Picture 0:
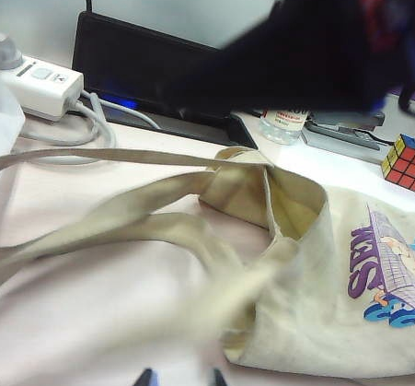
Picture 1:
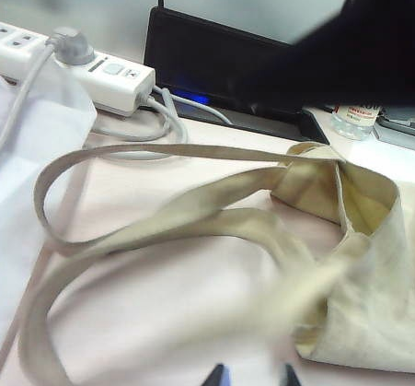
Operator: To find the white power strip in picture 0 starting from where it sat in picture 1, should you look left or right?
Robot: Left.
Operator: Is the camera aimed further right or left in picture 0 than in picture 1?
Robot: Right.
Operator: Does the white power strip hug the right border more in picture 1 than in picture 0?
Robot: Yes.
